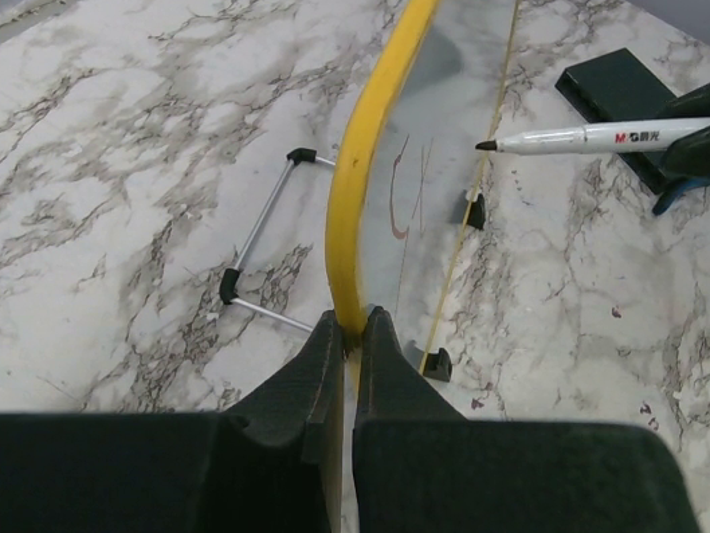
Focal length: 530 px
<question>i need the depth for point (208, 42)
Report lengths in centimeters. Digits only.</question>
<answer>49.7</answer>
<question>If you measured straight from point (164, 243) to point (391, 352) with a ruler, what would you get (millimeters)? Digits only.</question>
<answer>318</answer>
